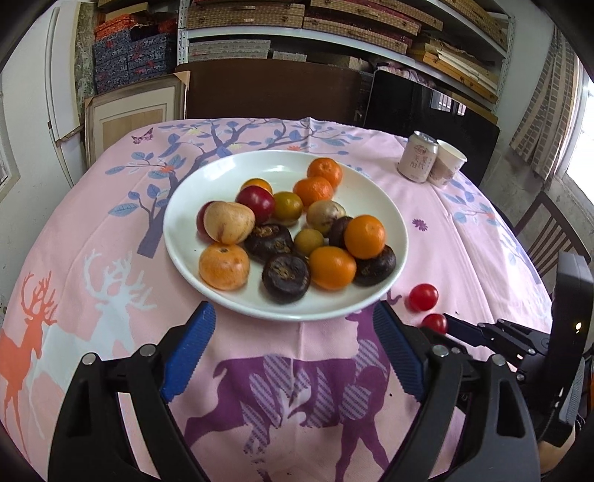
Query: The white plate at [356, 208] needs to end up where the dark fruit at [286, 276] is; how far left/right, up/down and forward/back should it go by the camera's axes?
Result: 8.7 cm to the left, then 7.1 cm down, then 11.1 cm back.
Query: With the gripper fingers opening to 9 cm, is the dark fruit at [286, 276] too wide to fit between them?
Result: Nope.
